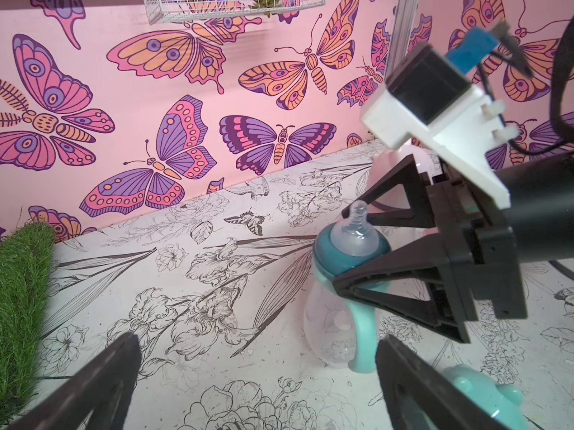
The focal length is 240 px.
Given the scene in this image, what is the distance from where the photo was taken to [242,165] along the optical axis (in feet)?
2.106

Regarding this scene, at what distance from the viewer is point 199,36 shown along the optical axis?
46.6 centimetres

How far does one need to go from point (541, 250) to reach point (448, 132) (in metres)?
0.082

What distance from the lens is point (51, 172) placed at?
1.350ft

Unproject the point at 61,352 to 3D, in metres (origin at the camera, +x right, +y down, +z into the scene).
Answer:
(-0.285, 0.164, 0.277)

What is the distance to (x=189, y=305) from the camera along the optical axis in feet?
1.099

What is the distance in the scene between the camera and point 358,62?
716mm

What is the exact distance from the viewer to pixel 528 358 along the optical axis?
29.5 centimetres

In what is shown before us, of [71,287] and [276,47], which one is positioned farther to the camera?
[276,47]

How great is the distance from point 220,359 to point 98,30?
0.525m

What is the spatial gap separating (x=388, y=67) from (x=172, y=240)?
78.6cm

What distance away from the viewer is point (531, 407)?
10.29 inches

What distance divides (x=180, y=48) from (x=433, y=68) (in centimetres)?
49.7

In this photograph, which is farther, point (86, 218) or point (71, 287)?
point (86, 218)

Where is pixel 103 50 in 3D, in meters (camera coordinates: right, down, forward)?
(-0.324, -0.273, 0.387)

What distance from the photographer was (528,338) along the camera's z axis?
314 mm

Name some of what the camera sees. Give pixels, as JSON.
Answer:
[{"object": "teal bottle", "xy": [330, 327]}]

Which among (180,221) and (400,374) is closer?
(400,374)
